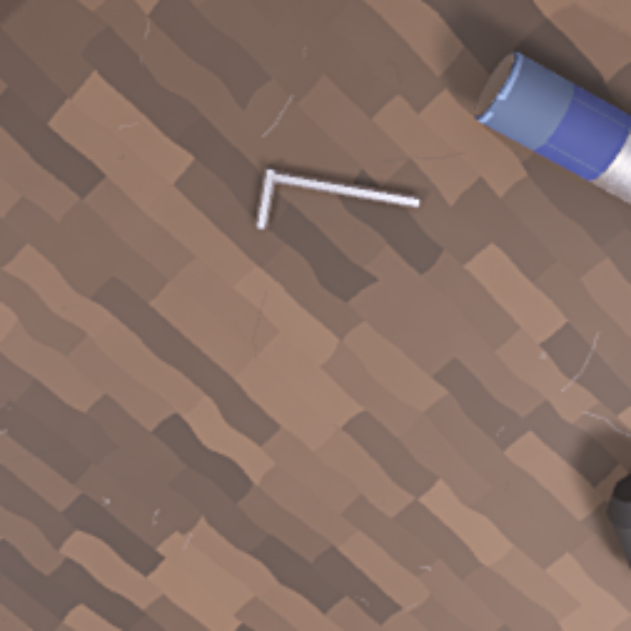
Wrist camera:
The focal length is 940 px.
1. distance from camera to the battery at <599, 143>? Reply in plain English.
The camera is separated from the battery at <599, 143> by 26 centimeters.
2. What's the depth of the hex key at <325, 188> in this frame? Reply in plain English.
The distance between the lens and the hex key at <325, 188> is 28 centimeters.
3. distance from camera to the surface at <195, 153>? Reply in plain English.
The surface at <195, 153> sits 28 centimeters from the camera.
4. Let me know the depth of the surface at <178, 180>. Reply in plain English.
Along the camera's viewing axis, the surface at <178, 180> is 28 centimeters out.
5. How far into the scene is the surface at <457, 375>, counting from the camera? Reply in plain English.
Judging by eye, the surface at <457, 375> is 31 centimeters from the camera.
